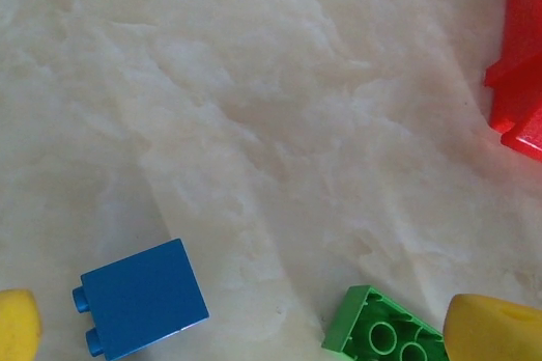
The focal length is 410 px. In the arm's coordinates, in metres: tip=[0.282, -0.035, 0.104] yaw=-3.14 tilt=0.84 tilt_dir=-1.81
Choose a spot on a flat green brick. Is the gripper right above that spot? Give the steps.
Flat green brick: at (396, 348)
Spot straight below the gripper: (199, 312)
Gap right in the picture ≈ 0.087 m
Gap up in the picture ≈ -0.014 m
Picture right, in the arm's axes = (cos(yaw), sin(yaw)) = (cos(-3.14), sin(-3.14)) = (-1.000, -0.002)
Picture up, in the arm's axes = (-sin(yaw), cos(yaw)) = (0.002, -1.000)
Move = gap right × picture right + gap up × picture up = 0.087 × (-1.000, -0.002) + (-0.014) × (0.002, -1.000) = (-0.087, 0.014) m
Target = tip + move = (0.282, -0.035) + (-0.087, 0.014) = (0.195, -0.021) m
Distance to move = √((-0.087)² + 0.014²) = 0.088 m
Lined up (within 0.02 m)? 0.088 ≥ 0.02, so no
